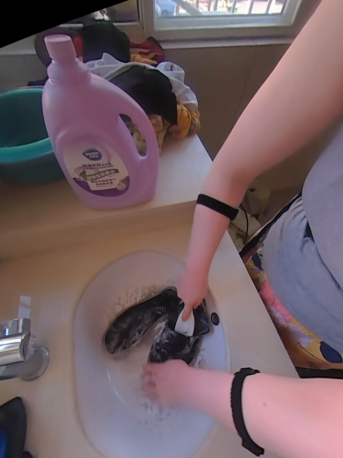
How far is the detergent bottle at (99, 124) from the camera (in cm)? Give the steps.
Opposite edges: (65, 35), (123, 208)
Real span ≈ 35.4 cm
Apparent span = √((123 - 65)² + (208 - 35)²) = 182 px
Focal length ≈ 190 px
Depth = focal length · real span / apparent span = 190 · 35.4 / 182 = 37.0 cm
